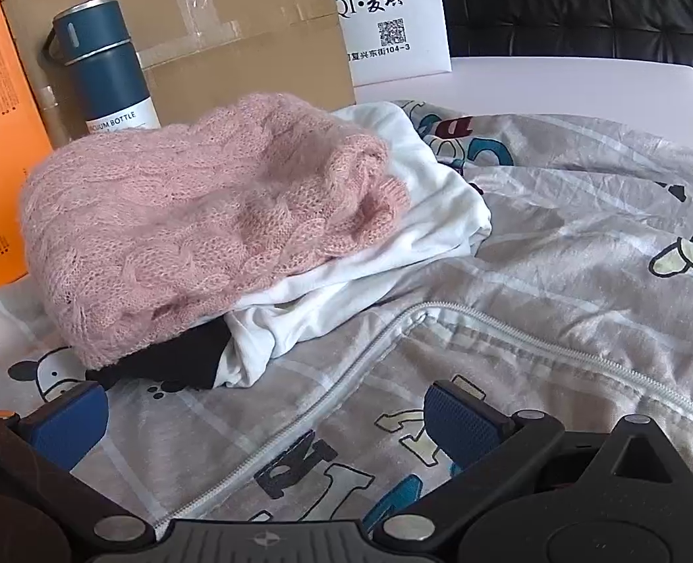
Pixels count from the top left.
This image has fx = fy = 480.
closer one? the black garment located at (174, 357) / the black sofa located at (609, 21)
The black garment
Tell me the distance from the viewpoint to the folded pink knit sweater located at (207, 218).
22.0 centimeters
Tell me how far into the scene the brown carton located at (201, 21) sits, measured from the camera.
47.3 centimeters
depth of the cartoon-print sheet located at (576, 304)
20.1 centimeters
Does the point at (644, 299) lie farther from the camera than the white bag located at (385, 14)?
No
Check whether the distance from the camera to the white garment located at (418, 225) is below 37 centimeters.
Yes
